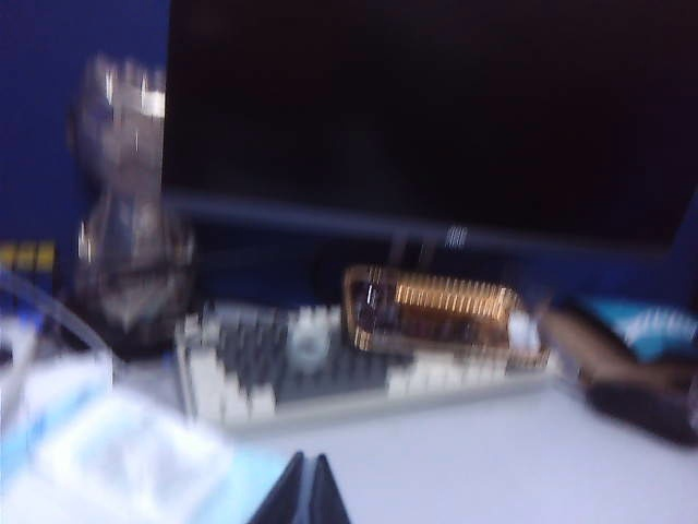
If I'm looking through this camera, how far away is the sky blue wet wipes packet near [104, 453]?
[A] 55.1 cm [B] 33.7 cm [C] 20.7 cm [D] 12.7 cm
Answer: [B] 33.7 cm
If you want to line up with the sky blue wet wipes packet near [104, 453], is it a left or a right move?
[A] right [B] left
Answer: [B] left
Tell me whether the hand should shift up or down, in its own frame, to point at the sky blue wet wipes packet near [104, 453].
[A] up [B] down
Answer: [B] down
